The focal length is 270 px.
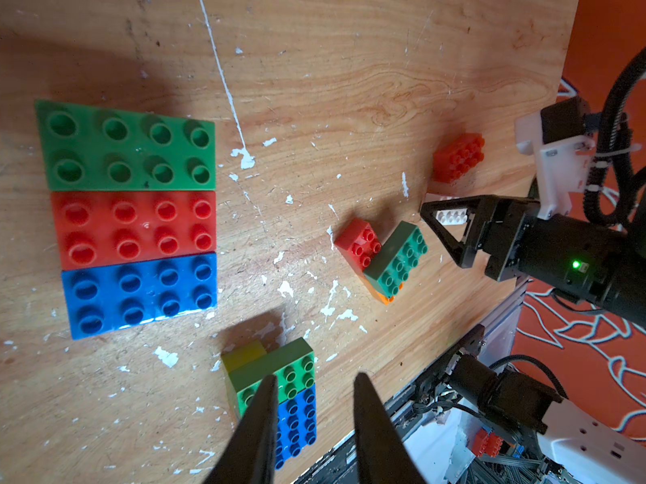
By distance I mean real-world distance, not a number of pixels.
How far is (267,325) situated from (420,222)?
206 millimetres

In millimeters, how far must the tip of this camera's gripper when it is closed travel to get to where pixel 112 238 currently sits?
107

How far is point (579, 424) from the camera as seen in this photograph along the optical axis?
37.8 centimetres

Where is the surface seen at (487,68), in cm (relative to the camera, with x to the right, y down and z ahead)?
(19.2, -19.0, 31.6)

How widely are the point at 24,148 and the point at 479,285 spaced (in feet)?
1.827

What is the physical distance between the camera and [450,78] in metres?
0.282

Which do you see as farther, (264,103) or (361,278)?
(361,278)

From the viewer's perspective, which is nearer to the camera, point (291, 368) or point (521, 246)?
point (291, 368)

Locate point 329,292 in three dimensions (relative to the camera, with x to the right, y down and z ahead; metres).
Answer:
(0.007, 0.046, 0.267)

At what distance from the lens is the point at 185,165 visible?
0.127 m

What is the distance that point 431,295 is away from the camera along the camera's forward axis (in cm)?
39.2

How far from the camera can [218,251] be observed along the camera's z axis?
18.9 cm

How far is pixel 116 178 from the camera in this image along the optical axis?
0.112 m

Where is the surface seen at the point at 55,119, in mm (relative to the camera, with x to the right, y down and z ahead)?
(-100, -43, 97)

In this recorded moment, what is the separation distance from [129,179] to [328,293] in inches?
7.53

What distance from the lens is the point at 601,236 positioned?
0.769 ft

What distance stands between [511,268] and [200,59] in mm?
307

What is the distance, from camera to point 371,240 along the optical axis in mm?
247

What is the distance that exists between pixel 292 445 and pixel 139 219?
215 millimetres

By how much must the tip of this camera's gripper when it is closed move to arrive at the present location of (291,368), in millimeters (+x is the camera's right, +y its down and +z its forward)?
(-21, 42, 112)

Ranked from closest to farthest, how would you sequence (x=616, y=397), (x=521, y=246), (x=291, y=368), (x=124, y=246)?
(x=124, y=246), (x=291, y=368), (x=521, y=246), (x=616, y=397)

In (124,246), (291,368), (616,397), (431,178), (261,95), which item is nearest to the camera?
(124,246)

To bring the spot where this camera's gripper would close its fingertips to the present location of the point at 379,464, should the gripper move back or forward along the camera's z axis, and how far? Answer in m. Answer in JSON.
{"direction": "back", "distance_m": 0.033}

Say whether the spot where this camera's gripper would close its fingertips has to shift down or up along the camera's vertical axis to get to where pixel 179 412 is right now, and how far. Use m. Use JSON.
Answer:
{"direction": "down", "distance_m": 0.074}

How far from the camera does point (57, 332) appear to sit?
0.148 meters

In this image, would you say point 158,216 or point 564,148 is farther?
point 564,148

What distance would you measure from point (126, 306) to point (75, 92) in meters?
0.099
